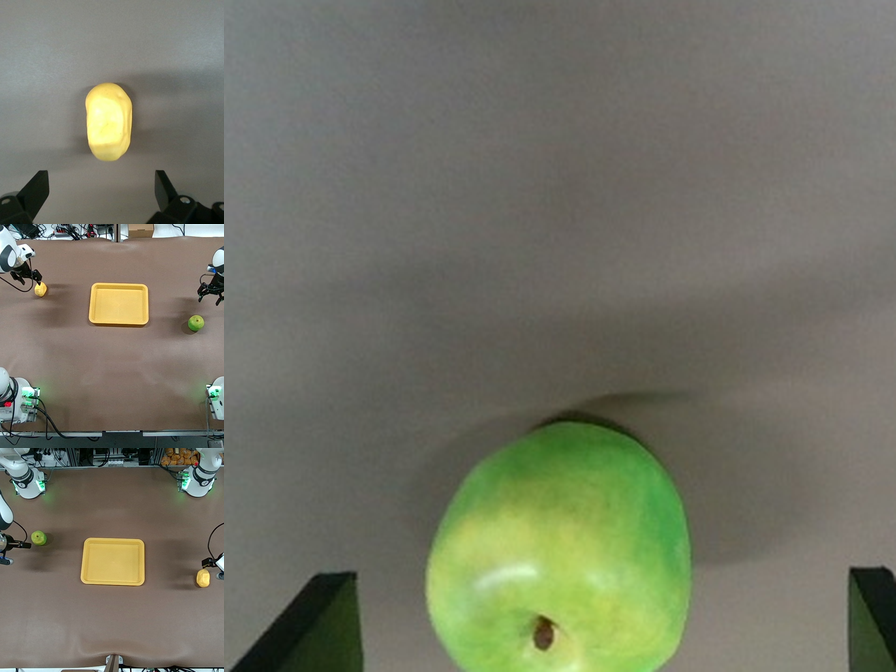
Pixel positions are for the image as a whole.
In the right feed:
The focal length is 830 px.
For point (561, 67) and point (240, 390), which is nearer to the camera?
point (561, 67)

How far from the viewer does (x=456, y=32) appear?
219 mm

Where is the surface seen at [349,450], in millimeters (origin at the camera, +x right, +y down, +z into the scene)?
(-74, 40, 309)

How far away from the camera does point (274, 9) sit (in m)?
0.22

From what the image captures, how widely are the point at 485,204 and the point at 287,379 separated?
0.331ft

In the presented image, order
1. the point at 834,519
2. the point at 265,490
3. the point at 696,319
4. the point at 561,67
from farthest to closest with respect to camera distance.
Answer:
1. the point at 265,490
2. the point at 834,519
3. the point at 696,319
4. the point at 561,67

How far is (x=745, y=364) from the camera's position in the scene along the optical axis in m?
0.26

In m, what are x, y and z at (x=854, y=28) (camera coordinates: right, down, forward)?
(0.075, -0.078, 0.200)

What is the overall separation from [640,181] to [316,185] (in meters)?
0.10

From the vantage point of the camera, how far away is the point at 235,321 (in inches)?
11.19

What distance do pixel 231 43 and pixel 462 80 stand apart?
0.06 metres

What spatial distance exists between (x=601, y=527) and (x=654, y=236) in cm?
8.5

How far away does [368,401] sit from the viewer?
11.59 inches

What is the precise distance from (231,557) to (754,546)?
0.21 m

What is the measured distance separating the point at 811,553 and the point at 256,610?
0.23 m

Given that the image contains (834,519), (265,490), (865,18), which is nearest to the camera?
(865,18)

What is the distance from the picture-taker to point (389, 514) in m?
0.32

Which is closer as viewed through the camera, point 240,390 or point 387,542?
point 240,390

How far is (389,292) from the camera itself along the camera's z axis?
268mm

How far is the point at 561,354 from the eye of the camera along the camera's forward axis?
0.888ft

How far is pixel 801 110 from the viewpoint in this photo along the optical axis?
21.4 centimetres

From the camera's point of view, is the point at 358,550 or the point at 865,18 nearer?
the point at 865,18

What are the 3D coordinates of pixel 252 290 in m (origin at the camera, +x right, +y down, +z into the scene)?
(-0.097, -0.015, 0.276)
